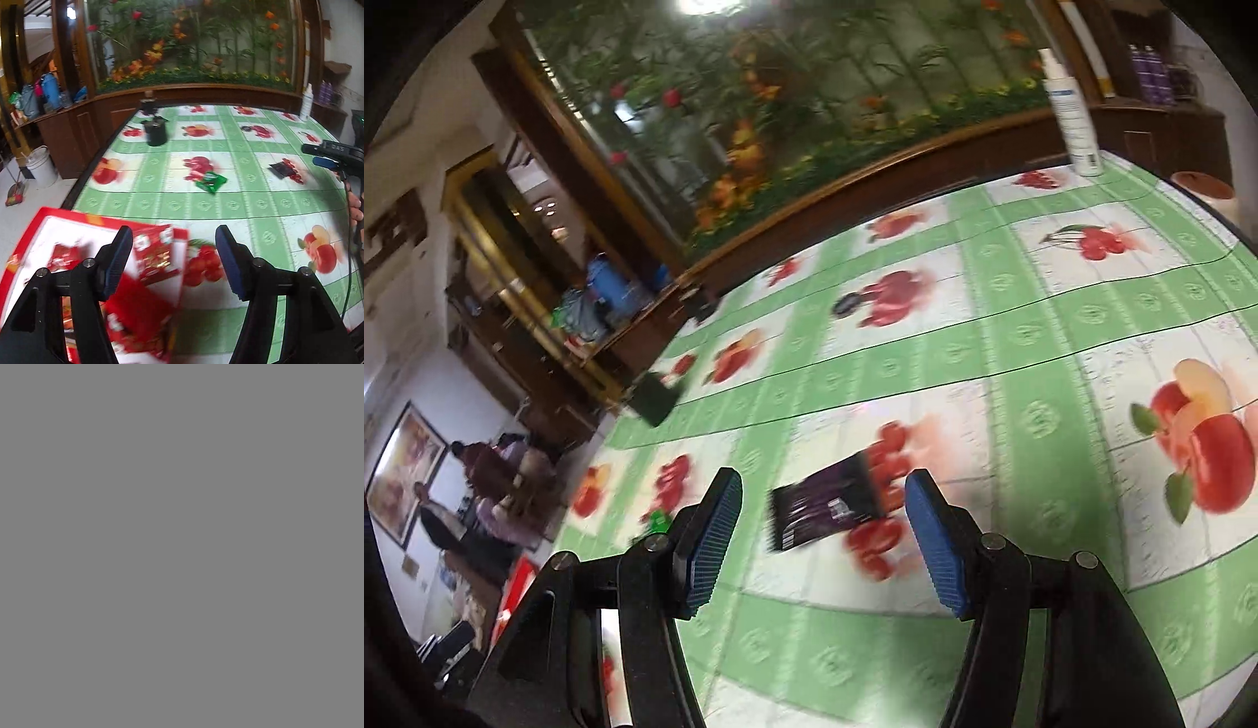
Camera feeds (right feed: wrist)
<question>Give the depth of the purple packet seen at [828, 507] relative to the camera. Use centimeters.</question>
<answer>18.9 cm</answer>
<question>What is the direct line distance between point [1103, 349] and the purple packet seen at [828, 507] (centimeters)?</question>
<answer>18.9 cm</answer>
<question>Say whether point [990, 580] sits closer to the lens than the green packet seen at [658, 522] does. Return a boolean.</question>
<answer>true</answer>
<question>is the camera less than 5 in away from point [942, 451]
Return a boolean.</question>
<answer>false</answer>
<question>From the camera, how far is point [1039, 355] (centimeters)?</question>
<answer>17.7 cm</answer>
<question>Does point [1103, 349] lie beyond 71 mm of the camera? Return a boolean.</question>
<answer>true</answer>
